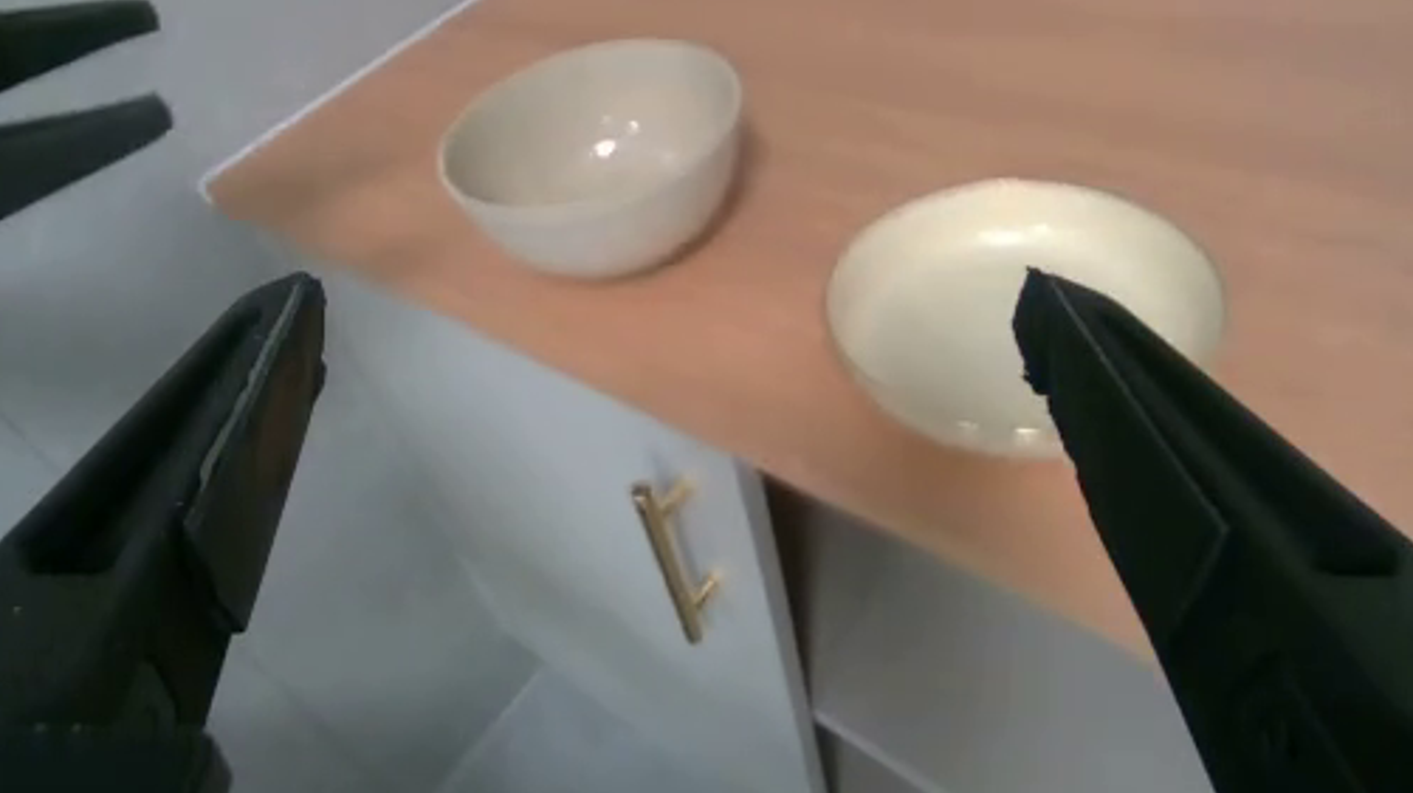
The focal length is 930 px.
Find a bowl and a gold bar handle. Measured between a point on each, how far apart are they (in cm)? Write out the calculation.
Bowl: pixel (590, 150), depth ≈ 50.1 cm
Gold bar handle: pixel (689, 594), depth ≈ 51.3 cm
Difference in the image plane ≈ 25.0 cm
Depth difference = 51.3 - 50.1 = 1.2 cm
Total distance = √(difference in the image plane² + depth difference²) = √(25.0² + 1.2²) = 25.0 cm
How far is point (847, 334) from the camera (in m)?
0.367
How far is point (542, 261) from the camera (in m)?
0.427
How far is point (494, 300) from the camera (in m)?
0.462
